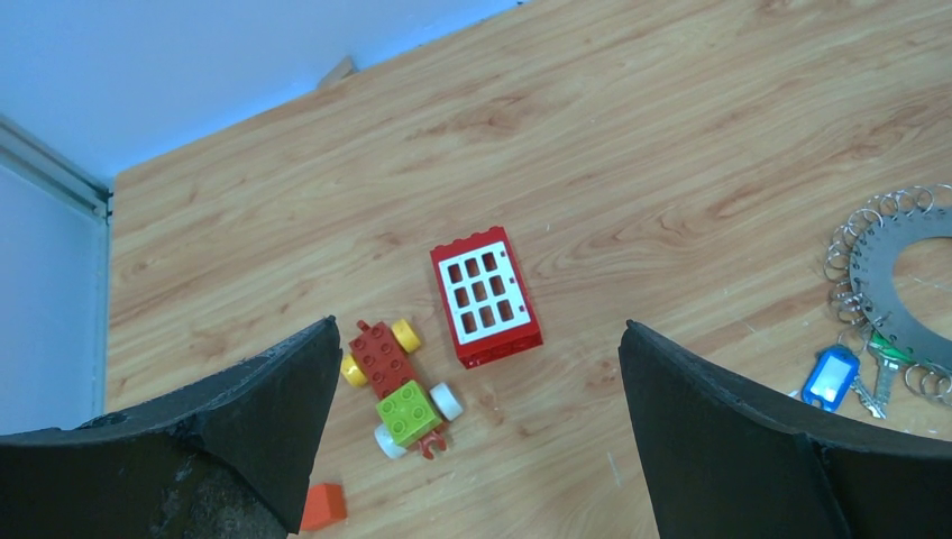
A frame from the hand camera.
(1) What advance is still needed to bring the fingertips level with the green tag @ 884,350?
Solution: 8.6 cm
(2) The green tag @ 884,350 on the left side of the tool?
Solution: nope
